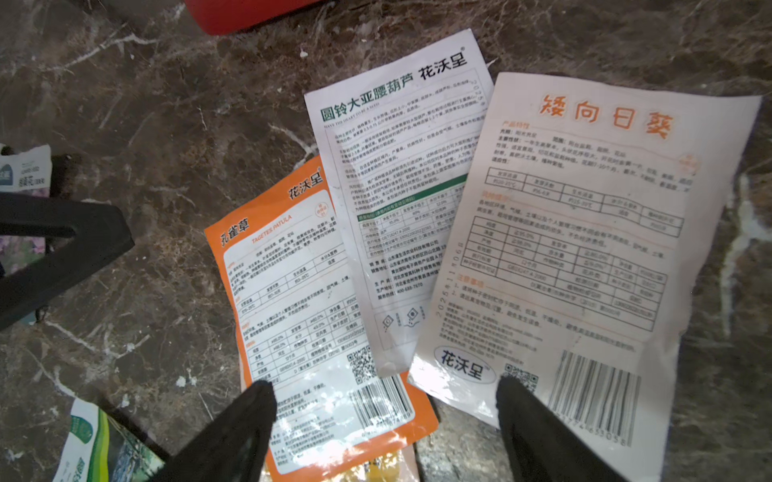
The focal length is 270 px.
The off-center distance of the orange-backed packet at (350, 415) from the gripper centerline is 0.8 inches left.
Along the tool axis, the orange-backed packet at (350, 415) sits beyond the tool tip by 1.3 inches.
